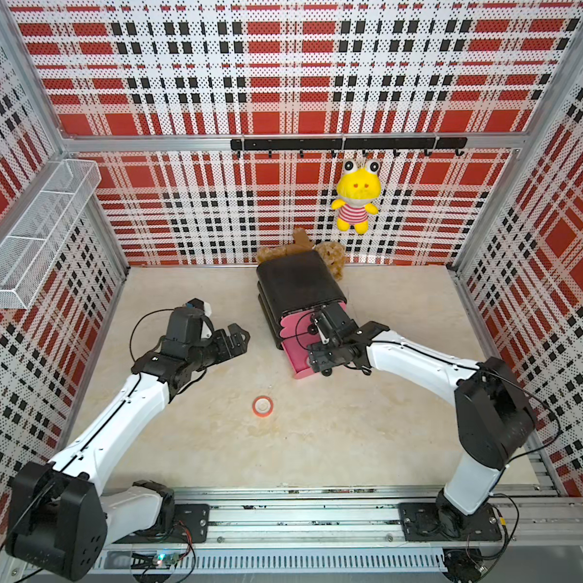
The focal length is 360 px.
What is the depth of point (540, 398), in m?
0.91
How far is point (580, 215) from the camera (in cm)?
78.4
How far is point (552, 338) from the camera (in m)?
0.87
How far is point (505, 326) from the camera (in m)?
1.04
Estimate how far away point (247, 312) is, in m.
1.12
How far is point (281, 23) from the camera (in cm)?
73.5
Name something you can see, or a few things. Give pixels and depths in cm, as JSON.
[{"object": "black hook rail", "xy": [426, 144], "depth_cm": 90.8}, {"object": "brown teddy bear plush", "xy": [333, 254], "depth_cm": 115.4}, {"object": "yellow frog plush toy", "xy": [358, 186], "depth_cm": 93.5}, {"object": "white wire mesh basket", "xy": [11, 279], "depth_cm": 69.7}, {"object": "green circuit board", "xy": [138, 560], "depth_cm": 73.8}]
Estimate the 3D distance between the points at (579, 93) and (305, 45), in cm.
61.8
